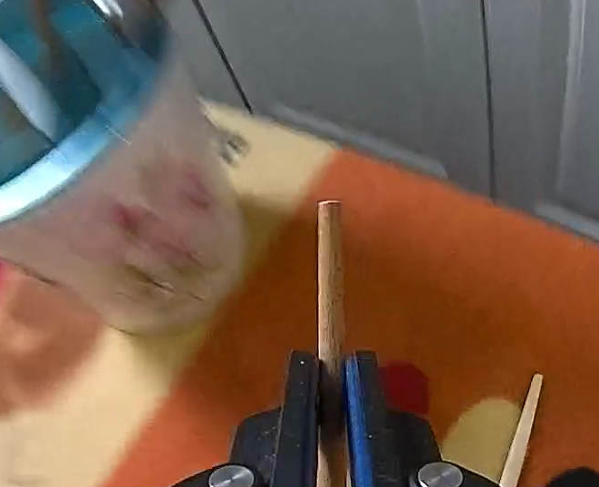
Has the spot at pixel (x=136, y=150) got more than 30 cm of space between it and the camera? no
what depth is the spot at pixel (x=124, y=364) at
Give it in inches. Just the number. 10.0
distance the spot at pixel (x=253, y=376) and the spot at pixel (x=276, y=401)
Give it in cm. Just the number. 1.7
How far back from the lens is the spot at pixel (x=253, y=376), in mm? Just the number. 233
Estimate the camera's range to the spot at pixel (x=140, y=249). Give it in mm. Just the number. 203
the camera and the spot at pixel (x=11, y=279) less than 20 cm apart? no
